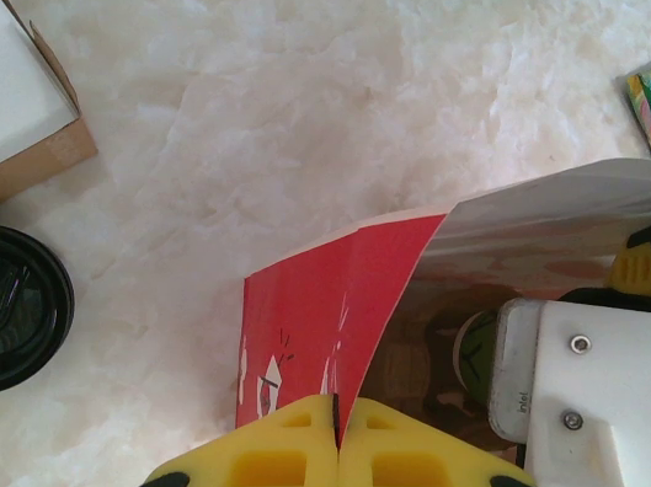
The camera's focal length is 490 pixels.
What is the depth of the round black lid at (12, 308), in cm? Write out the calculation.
True span ≈ 8.4 cm
Opposite edges: (12, 229), (12, 386)
Span in pixels = 386 - 229 = 157 px
Distance = focal length · true span / span in pixels = 490 · 8.4 / 157 = 26.2 cm
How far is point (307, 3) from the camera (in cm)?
36.9
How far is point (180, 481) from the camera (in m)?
0.062
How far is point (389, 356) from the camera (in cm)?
30.9
